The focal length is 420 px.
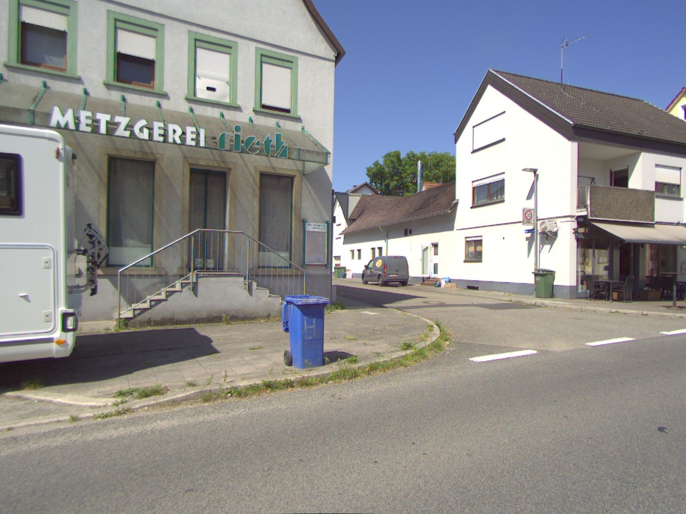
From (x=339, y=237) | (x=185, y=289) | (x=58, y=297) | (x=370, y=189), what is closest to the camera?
(x=58, y=297)

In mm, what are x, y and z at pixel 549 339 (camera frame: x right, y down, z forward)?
(3861, 1499, 8045)

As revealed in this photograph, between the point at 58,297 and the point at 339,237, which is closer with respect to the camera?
the point at 58,297

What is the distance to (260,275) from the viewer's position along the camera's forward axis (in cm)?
1067

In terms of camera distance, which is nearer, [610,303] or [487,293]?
[610,303]

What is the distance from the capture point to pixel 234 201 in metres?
10.4

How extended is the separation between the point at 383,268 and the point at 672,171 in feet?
46.7

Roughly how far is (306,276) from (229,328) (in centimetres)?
347

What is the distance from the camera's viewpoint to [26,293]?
4440mm

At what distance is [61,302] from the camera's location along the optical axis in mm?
4612

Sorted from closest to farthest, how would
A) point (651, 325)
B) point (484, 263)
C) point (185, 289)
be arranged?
point (185, 289) → point (651, 325) → point (484, 263)

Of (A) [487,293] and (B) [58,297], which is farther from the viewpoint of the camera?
(A) [487,293]

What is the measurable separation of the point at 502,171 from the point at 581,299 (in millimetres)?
7000

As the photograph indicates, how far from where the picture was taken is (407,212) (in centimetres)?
2834

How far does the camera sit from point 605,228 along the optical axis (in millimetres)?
15743

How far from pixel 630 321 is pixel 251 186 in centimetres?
996

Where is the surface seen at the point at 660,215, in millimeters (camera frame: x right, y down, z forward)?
(13541, -1701, 18518)

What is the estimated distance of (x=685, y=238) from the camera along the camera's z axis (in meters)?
16.4

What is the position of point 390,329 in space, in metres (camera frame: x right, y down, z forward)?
(0.95, 1.40, 8.50)

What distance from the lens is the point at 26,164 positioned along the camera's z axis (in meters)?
4.40

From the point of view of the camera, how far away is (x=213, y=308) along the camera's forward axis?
29.2 feet

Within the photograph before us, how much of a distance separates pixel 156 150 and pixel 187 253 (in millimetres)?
2471

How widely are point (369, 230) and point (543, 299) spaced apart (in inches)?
821
